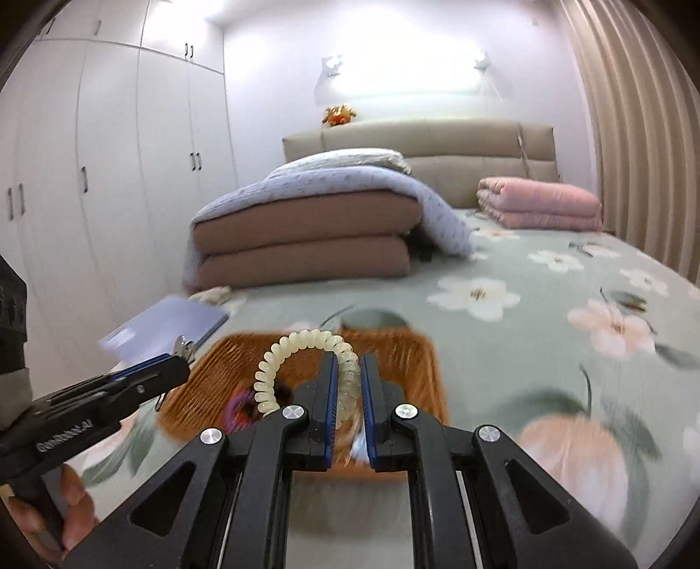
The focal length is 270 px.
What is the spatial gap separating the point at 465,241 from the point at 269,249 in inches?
20.47

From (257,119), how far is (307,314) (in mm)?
1890

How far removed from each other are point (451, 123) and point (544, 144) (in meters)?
0.678

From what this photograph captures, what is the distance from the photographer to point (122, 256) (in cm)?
93.5

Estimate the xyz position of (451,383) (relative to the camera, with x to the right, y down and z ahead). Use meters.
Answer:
(0.129, 0.114, 0.306)

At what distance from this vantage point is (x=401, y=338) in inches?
12.23

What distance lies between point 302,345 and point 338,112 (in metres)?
1.841

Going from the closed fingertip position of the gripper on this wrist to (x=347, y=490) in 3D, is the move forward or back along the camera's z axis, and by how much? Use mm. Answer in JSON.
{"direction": "forward", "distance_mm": 67}

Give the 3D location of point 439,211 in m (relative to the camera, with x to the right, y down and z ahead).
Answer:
(0.227, -0.201, 0.625)

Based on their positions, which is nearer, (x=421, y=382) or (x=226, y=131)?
(x=421, y=382)

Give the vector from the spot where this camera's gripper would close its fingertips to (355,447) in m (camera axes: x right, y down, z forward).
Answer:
(0.005, 0.114, 0.100)

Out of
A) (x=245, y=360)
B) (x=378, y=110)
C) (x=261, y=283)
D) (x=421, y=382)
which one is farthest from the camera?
(x=378, y=110)

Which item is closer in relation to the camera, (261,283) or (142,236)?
(261,283)

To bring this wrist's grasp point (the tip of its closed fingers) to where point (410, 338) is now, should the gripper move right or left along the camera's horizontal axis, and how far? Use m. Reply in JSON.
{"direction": "right", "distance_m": 0.071}

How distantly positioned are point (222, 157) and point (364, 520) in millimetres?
2171

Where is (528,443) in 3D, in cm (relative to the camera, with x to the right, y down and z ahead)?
(18.3, 15.3, 19.5)

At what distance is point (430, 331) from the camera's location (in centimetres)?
41.7

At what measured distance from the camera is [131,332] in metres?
0.401

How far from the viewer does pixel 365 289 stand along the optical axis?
0.609m

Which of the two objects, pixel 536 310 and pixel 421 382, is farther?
pixel 536 310

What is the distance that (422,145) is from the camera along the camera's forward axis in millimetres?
1431

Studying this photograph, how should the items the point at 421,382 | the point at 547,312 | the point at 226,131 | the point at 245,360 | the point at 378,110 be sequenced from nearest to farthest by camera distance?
1. the point at 421,382
2. the point at 245,360
3. the point at 547,312
4. the point at 378,110
5. the point at 226,131

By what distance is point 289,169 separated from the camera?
0.931m

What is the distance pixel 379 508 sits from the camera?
17.5 cm

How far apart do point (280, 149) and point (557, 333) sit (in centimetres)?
199.3

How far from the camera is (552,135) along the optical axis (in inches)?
47.45

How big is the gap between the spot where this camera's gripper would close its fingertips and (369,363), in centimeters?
2.2
